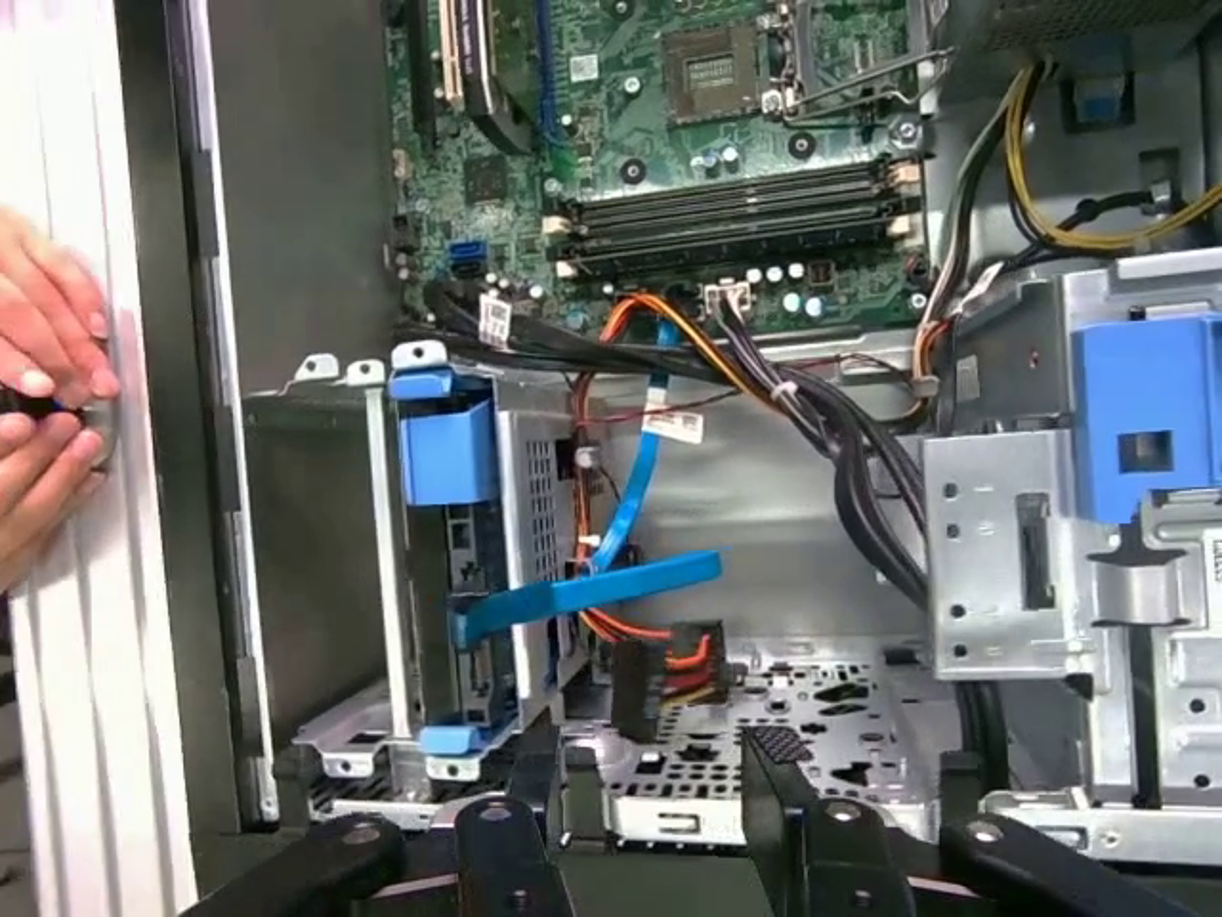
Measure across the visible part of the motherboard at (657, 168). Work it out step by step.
Physical span: about 24.3 cm
Edge pixels: (394, 168), (921, 168)
Span in pixels = 921 - 394 = 527 px
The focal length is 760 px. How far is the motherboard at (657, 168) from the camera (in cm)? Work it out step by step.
Distance = focal length * physical span / span in pixels = 760 * 24.3 / 527 = 35.0 cm
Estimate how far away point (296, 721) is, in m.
0.257
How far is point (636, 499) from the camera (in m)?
0.304
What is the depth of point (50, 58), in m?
0.446
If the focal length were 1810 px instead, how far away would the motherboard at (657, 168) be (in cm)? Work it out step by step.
Distance = focal length * physical span / span in pixels = 1810 * 24.3 / 527 = 83.5 cm
